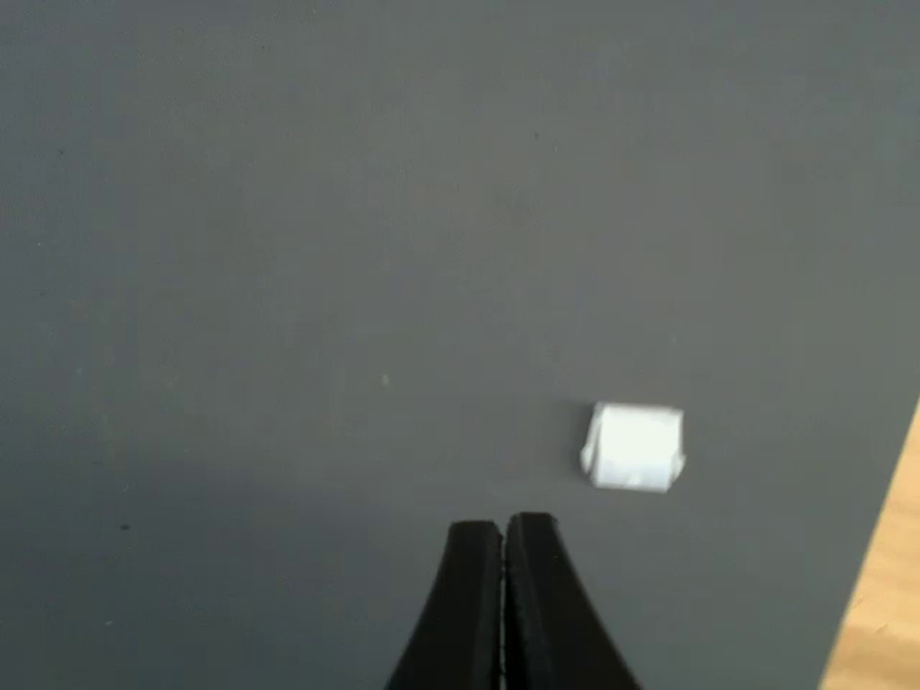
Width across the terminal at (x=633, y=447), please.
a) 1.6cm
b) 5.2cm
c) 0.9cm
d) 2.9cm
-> d
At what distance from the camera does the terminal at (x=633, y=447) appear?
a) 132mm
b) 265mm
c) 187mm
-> b
